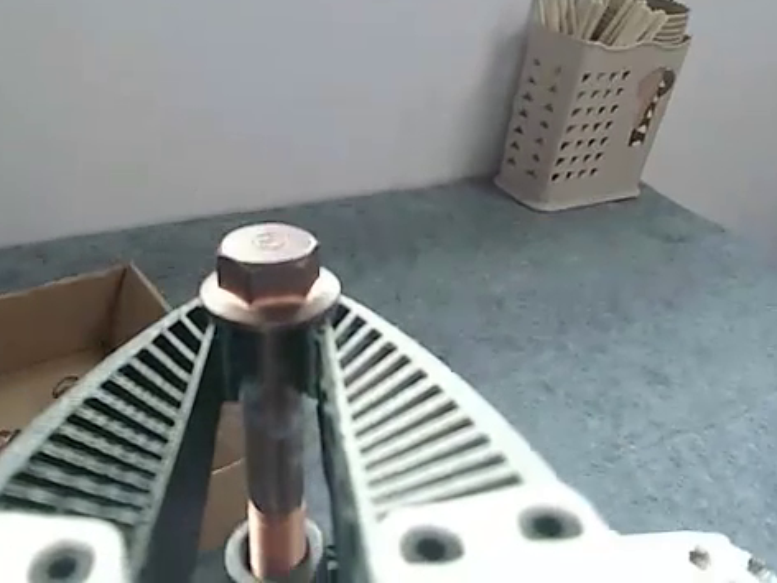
Swinging the camera right or left: which one points it more away from the bolt at pixel (265, 261)?
(a) left (b) right
Answer: (b) right
To shove the bolt at pixel (265, 261) toward the middle of the image, which side of it do you press on, left or right?
(a) right (b) left
Answer: (b) left
